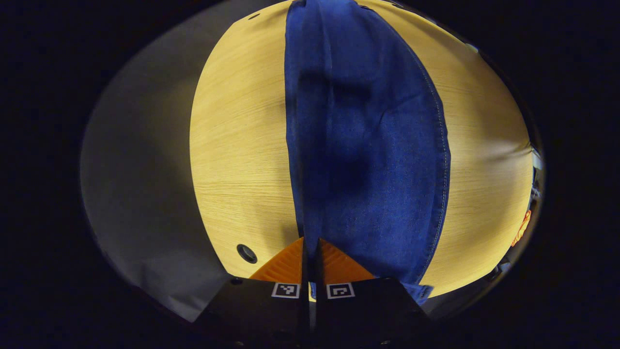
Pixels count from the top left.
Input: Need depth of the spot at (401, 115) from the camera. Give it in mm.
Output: 139 millimetres
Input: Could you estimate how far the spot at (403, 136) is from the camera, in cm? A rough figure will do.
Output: 14 centimetres
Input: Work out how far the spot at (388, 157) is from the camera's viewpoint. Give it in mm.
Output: 150 millimetres
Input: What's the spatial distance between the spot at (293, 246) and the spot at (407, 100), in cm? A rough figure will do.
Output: 22 centimetres
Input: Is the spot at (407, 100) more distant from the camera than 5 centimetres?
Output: yes
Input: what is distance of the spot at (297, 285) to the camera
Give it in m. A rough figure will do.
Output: 0.07 metres
